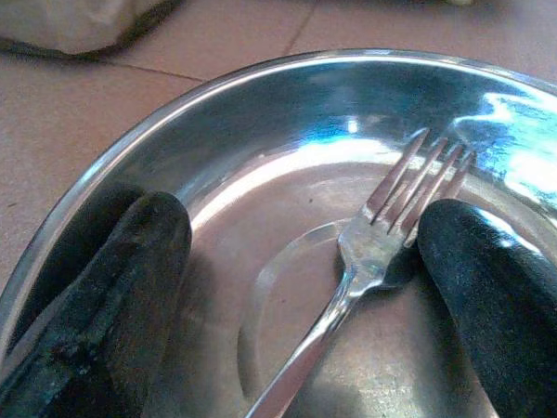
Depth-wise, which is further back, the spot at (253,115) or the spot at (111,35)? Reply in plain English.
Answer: The spot at (111,35) is further.
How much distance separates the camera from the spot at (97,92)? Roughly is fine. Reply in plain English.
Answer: Roughly 18 centimeters from the viewpoint.
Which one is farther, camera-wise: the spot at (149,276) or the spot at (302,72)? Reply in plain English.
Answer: It's the spot at (302,72).
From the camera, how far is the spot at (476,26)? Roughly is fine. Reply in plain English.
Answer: The camera is 22 centimeters from the spot at (476,26).
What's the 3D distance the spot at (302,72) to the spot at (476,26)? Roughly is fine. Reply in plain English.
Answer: Around 16 centimeters.
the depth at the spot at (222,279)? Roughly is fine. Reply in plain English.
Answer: 11 centimeters.
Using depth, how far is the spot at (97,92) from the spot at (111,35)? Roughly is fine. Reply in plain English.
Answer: Estimated: 3 centimeters.
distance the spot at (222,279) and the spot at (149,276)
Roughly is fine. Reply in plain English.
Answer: 4 centimeters or so.
